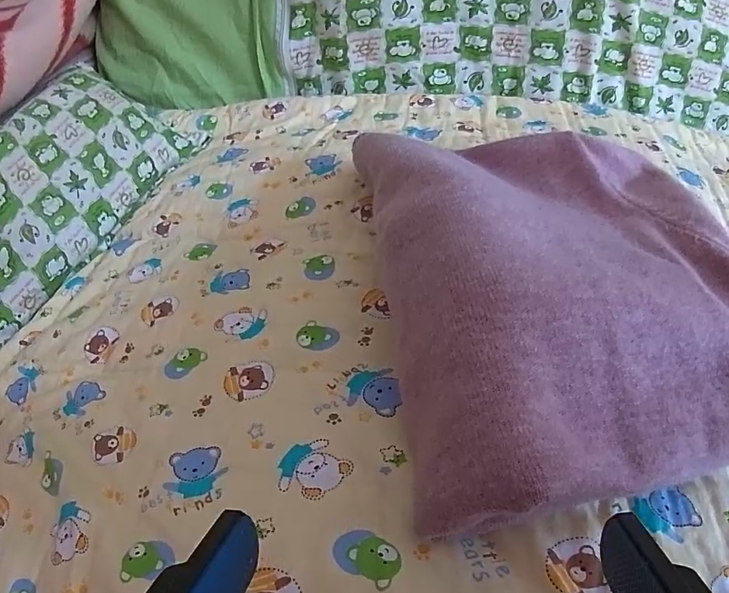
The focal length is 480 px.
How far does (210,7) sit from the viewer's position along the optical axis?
19.63 inches

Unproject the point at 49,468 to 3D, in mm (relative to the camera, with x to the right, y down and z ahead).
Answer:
(-193, 90, 229)

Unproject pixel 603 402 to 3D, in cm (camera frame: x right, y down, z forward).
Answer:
(9.4, 4.0, 16.8)

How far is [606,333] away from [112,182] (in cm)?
46.8

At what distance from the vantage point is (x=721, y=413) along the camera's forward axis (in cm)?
16.4

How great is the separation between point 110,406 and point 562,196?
329mm

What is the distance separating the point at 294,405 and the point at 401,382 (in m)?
0.07

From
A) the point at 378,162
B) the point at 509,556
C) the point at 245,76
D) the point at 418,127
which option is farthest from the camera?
the point at 245,76

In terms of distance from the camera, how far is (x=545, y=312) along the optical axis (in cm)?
18.1

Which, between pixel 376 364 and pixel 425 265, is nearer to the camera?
pixel 425 265

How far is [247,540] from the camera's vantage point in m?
0.10

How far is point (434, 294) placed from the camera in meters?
0.21

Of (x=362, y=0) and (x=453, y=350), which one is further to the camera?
(x=362, y=0)

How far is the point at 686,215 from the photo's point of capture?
0.25 meters

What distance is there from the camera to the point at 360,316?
308mm

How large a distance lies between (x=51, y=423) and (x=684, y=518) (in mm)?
369

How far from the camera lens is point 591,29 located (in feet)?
1.45

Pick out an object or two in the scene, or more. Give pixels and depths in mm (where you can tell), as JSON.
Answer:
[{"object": "yellow bear-print bed sheet", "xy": [127, 454], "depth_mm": 236}, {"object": "purple knitted sweater", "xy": [584, 320], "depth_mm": 181}, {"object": "green checked pillow", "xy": [26, 197]}]
